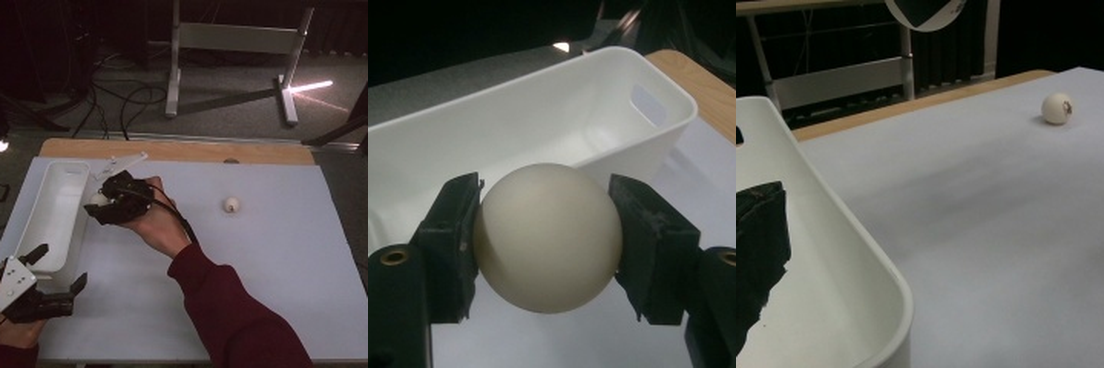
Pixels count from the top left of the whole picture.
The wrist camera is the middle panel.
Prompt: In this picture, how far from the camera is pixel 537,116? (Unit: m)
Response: Depth: 0.300 meters.

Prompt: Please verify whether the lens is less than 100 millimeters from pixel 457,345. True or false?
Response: false

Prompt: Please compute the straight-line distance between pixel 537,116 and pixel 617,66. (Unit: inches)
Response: Roughly 3.2 inches in a straight line.

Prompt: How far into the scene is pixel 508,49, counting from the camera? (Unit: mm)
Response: Close to 1223 millimeters.

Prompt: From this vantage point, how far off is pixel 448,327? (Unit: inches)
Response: The camera is 9.4 inches from pixel 448,327.

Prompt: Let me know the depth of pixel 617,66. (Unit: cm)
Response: Maybe 29.9 centimeters.

